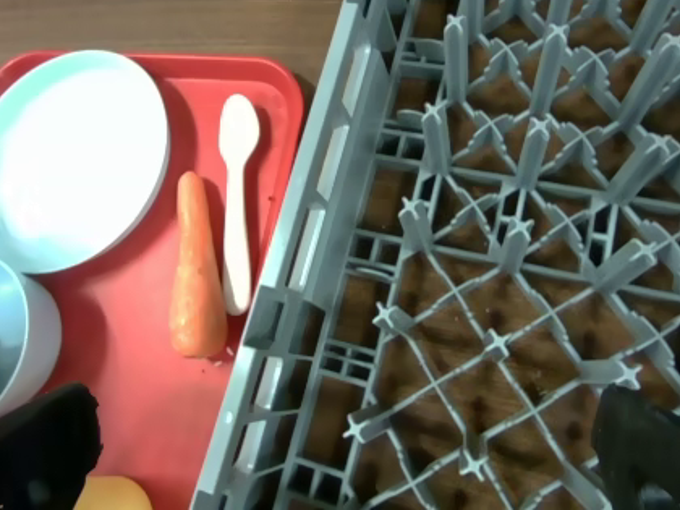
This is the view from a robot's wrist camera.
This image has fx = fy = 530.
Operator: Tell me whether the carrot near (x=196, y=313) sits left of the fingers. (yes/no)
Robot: Yes.
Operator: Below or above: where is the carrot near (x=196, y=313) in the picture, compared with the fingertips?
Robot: Above.
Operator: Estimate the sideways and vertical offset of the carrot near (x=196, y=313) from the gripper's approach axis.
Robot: Left: 9.3 cm / down: 11.7 cm.
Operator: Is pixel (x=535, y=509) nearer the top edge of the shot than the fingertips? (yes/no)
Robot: No.
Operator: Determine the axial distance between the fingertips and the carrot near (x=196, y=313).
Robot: 19.7 cm.
